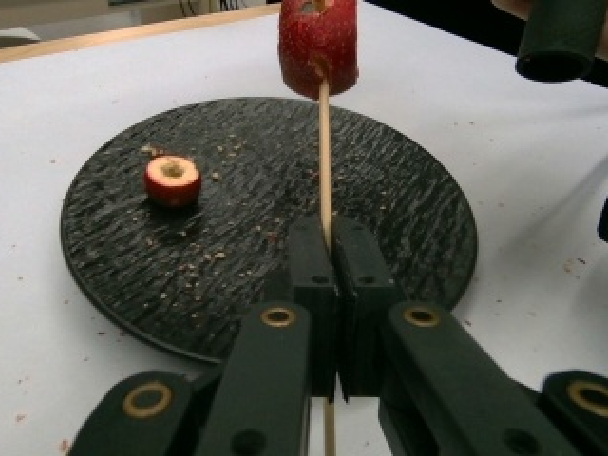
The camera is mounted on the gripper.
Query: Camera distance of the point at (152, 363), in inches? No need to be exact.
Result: Approximately 6 inches
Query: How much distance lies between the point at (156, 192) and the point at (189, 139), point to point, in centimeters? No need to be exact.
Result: Approximately 6 centimeters
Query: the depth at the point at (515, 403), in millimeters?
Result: Approximately 52 millimeters
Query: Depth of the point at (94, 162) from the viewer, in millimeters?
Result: Approximately 219 millimeters
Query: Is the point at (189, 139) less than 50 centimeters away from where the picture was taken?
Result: Yes
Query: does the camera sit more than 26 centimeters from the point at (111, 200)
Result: No
